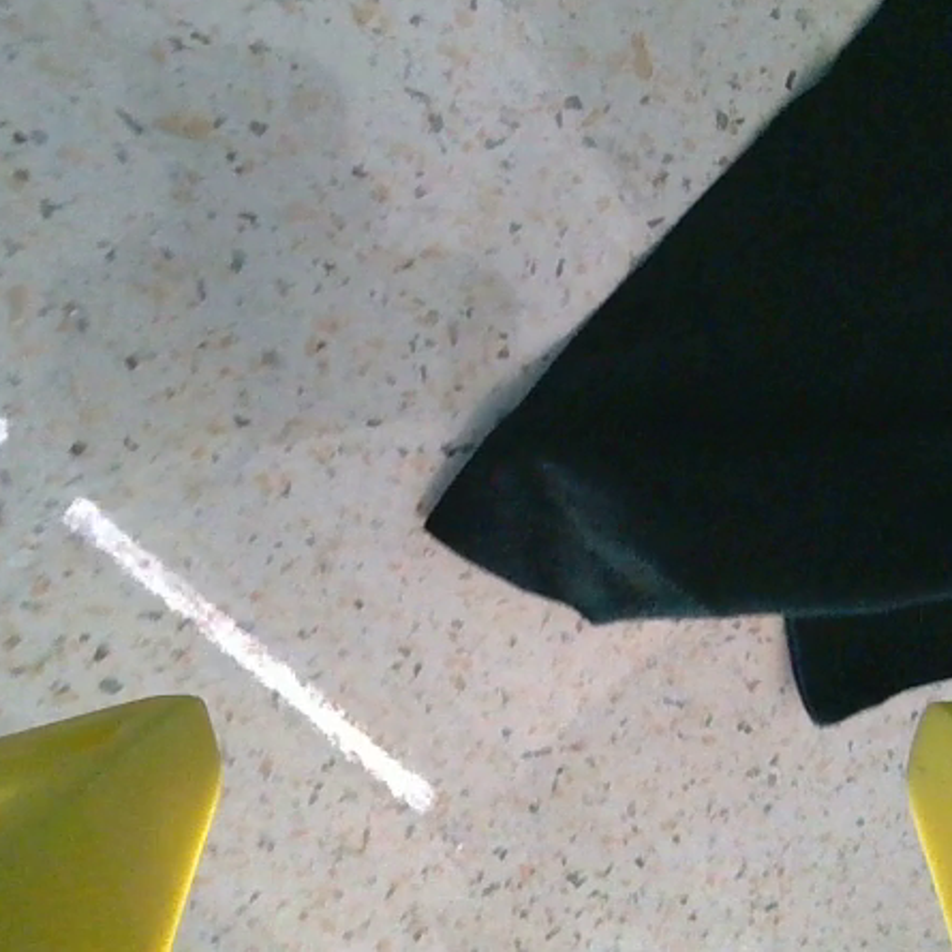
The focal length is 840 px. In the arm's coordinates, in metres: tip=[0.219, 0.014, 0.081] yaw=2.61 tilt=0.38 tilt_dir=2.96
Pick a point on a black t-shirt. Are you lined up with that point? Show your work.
Black t-shirt: pixel (935, 332)
Spot straight below the gripper: (425, 493)
Offset right in the image ≈ 0.113 m
Offset up in the image ≈ 0.023 m
Image right, in the arm's axes = (cos(yaw), sin(yaw)) = (cos(2.61), sin(2.61)) = (-0.862, 0.507)
Image up, in the arm's axes = (-sin(yaw), cos(yaw)) = (-0.507, -0.862)
Move = offset right × image right + offset up × image up = 0.113 × (-0.862, 0.507) + 0.023 × (-0.507, -0.862) = (-0.109, 0.037) m
Goal = tip + move = (0.219, 0.014) + (-0.109, 0.037) = (0.110, 0.051) m
Distance to move = √((-0.109)² + 0.037²) = 0.115 m
Lined up (within 0.02 m)? 0.115 ≥ 0.02, so no
